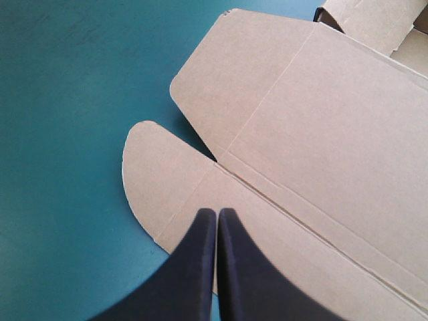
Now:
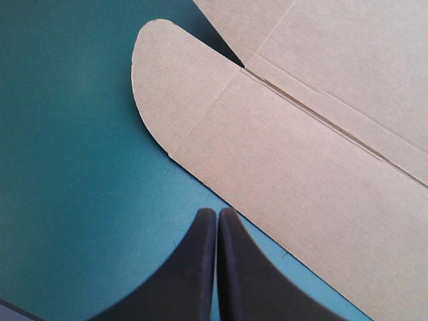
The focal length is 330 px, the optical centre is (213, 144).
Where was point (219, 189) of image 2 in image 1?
hidden
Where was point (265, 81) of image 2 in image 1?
[235, 173]
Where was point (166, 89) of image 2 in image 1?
[151, 183]
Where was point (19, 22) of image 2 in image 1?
[26, 120]
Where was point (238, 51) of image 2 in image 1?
[212, 147]
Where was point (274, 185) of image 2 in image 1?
hidden
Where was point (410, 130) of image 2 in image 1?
[352, 222]
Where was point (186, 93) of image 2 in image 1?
[168, 186]
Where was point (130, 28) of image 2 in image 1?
[122, 124]
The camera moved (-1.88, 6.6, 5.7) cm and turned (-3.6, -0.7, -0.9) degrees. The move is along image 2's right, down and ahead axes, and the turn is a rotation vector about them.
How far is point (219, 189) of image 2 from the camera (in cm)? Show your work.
Match in image 1: hidden, so can't triangulate
Depth by eye ~ 25.2 cm
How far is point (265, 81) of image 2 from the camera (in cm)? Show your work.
Match in image 1: (235, 173)
Lens distortion: small
Corrected for the turn = (235, 173) rotated by (3.6, 0.7, 0.9) degrees = (239, 153)
Shift in y = 153 - 81 = 72 px
Pixels from centre = 153 - 144 = 9 px
Depth = (focal length * move down - pixels from centre * move ahead) / shift = (330 * 6.6 - 9 * 5.7) / 72 = (2178 - 51.3) / 72 = 2126.7 / 72 = 29.5 cm
